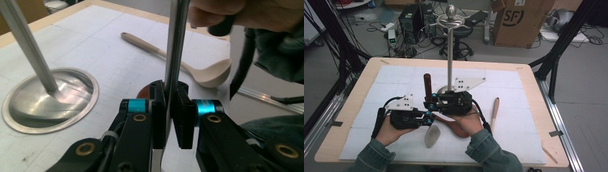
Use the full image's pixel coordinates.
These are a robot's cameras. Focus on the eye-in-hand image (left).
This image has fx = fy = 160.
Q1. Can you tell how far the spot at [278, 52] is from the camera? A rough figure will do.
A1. Roughly 18 centimetres from the viewpoint.

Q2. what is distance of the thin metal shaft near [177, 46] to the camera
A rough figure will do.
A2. I'd say 8 centimetres.

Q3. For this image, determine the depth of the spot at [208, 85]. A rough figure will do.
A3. I'd estimate 31 centimetres.

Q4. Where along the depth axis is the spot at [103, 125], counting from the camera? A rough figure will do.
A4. I'd say 25 centimetres.

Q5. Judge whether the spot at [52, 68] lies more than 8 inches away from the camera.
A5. Yes

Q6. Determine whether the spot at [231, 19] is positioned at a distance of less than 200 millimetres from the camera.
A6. Yes

